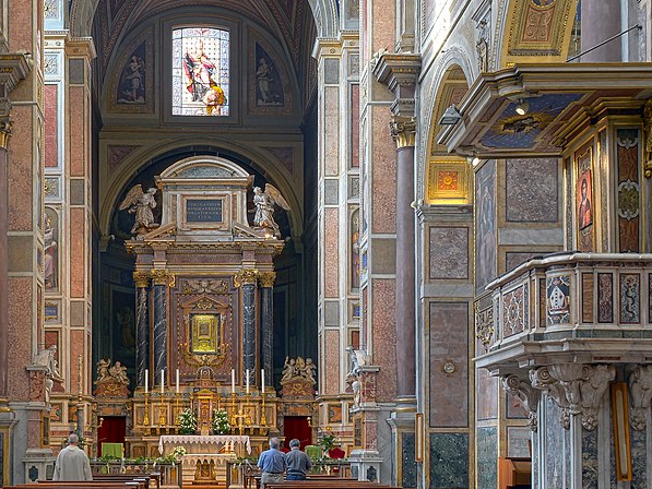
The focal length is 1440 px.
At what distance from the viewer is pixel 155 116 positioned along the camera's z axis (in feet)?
148

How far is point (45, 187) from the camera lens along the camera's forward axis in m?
33.1

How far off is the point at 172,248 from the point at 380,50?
17.7m

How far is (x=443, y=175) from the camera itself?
22956mm

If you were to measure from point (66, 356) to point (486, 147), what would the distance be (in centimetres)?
2129

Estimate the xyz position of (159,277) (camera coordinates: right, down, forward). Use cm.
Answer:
(-484, 98, 4194)

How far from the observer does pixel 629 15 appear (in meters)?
13.0

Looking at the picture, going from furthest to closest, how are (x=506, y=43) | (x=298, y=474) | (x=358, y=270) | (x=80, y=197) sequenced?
(x=80, y=197) > (x=358, y=270) > (x=298, y=474) > (x=506, y=43)

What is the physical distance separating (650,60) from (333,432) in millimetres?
21294

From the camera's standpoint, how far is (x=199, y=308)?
4240 centimetres

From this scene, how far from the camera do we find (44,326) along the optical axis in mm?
32132

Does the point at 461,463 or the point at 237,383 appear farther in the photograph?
the point at 237,383

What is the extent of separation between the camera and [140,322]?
42.3m

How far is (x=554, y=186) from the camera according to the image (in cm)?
1919

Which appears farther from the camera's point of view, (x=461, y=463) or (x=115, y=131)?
(x=115, y=131)

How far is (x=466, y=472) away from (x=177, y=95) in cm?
2541

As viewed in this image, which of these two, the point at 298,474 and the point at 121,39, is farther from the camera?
the point at 121,39

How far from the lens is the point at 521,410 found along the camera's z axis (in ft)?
63.6

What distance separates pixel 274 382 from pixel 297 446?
67.4ft

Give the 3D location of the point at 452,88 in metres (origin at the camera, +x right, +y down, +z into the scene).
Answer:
(1.93, -2.39, 22.29)

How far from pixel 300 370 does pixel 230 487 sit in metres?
8.79

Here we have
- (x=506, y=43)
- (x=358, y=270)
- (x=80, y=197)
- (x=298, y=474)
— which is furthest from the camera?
(x=80, y=197)

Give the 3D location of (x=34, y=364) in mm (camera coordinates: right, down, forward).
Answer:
(-5229, 2151, 25656)
